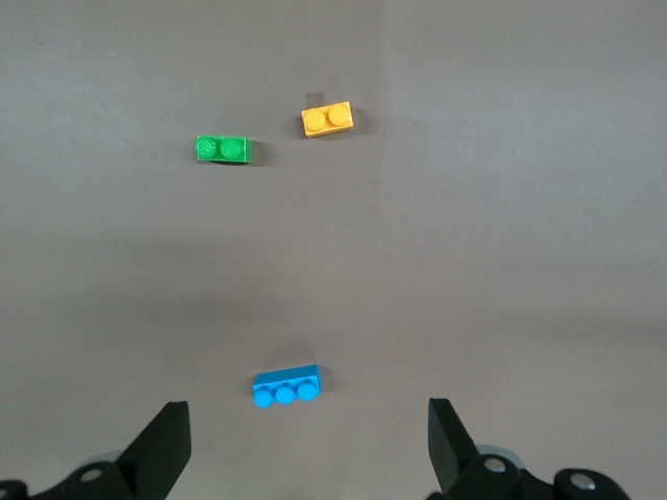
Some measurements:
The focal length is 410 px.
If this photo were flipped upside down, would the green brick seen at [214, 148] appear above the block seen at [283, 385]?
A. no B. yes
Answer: A
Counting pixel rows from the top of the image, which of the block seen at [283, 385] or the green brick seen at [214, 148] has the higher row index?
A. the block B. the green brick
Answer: A
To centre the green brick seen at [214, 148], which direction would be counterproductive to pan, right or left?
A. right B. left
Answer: A
